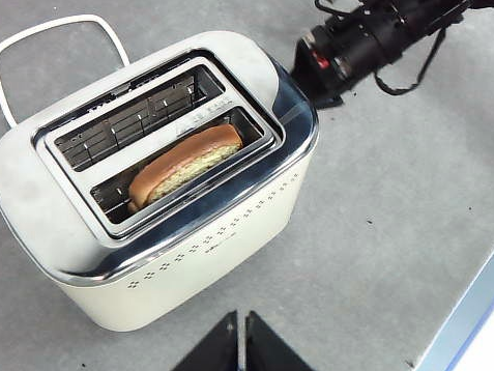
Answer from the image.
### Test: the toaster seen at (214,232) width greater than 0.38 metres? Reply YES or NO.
NO.

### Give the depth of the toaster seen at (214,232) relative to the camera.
About 0.365 metres.

